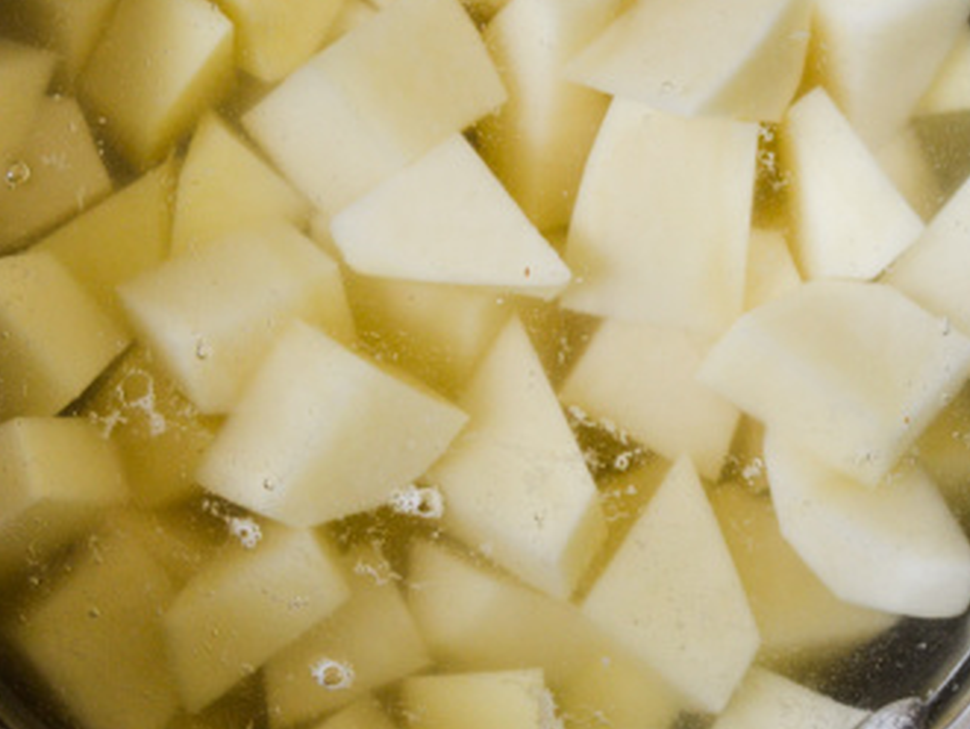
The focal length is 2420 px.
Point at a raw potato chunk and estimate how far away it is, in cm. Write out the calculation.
Pixel: (521, 474)
Edge pixels: (498, 339), (548, 592)
Span in pixels = √((548 - 498)² + (592 - 339)²) = 258 px
True span ≈ 4.0 cm
Depth = focal length × true span / span in pixels = 2420 × 4.0 / 258 = 37.5 cm
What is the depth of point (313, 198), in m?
0.378
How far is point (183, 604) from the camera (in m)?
0.382
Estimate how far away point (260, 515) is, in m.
0.378
